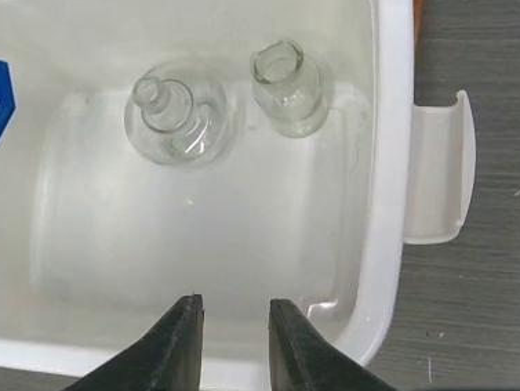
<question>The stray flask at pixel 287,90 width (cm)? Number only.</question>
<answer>4.3</answer>
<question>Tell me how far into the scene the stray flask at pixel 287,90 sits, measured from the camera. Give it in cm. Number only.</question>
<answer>34.1</answer>
